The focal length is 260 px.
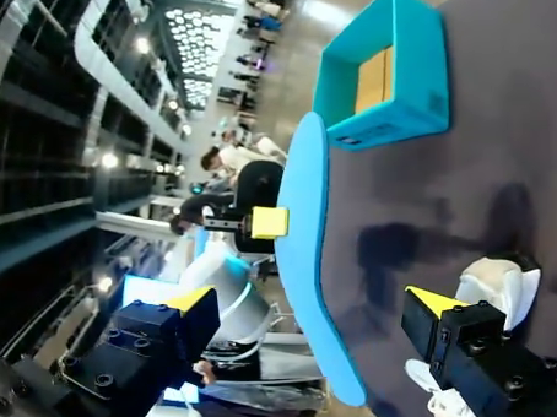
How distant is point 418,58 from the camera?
0.349 m

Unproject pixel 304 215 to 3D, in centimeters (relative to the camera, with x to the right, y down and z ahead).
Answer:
(1.8, 0.5, 17.4)

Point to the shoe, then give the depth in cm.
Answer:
(491, 294), 18.9 cm

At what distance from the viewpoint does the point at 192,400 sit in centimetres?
148.9

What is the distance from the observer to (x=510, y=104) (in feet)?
0.805

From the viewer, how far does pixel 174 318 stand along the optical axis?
0.077m

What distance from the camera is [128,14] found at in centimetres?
425.2

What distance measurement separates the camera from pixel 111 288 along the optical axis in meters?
5.646

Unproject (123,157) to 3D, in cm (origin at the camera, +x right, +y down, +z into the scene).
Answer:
(-433.3, -132.5, 612.7)

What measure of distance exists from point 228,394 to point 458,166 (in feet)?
8.635

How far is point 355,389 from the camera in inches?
6.72

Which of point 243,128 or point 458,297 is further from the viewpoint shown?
point 243,128

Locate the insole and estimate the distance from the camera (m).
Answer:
(307, 226), 0.170 m

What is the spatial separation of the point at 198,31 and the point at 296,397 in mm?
8477

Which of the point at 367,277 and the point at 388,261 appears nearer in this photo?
the point at 388,261

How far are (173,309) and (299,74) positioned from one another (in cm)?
468.5

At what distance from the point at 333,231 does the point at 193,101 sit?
24.383ft

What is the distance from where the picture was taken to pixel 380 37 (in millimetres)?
527

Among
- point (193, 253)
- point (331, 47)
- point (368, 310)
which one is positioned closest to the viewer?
point (368, 310)
